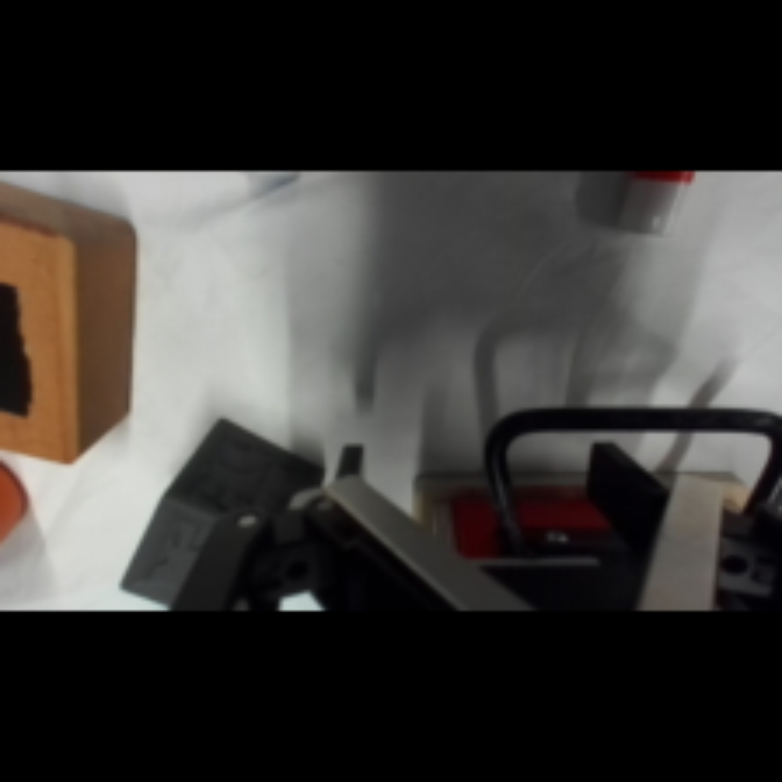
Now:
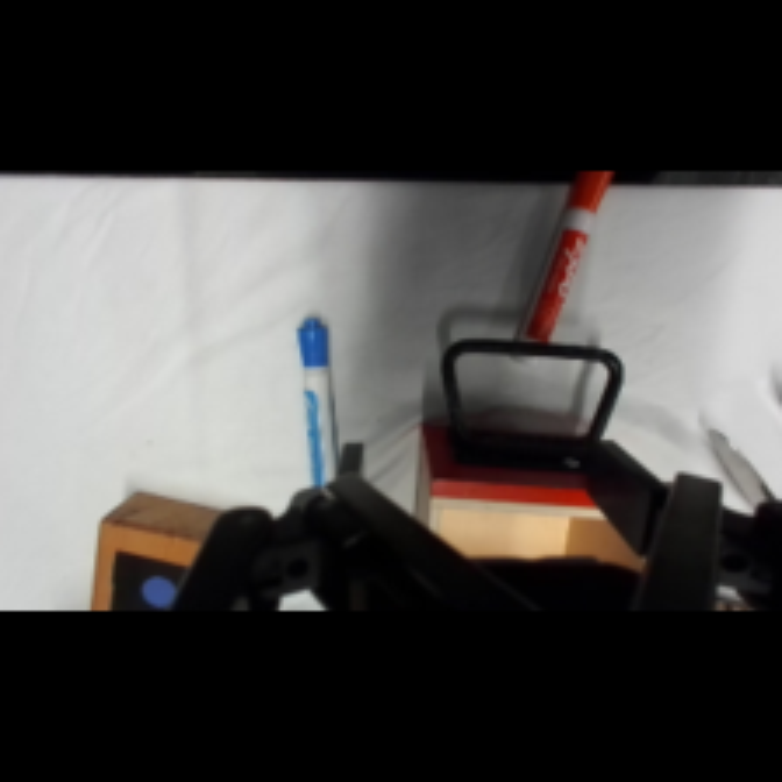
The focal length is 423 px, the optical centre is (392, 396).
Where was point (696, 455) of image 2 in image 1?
out of view
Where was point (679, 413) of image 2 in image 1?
out of view
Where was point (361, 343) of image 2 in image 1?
out of view
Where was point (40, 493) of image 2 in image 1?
out of view
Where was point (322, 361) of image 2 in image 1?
out of view
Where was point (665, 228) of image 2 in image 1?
out of view
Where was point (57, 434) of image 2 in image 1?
out of view
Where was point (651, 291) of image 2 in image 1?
out of view
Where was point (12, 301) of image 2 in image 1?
out of view
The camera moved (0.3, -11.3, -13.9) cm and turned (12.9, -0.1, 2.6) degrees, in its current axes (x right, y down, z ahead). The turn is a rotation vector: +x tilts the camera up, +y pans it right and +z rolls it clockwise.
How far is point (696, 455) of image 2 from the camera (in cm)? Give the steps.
Match in image 1: out of view, so can't triangulate
Depth by eye: about 29.5 cm
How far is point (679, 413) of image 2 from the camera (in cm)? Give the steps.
Match in image 1: out of view, so can't triangulate
Depth by eye: about 28.8 cm
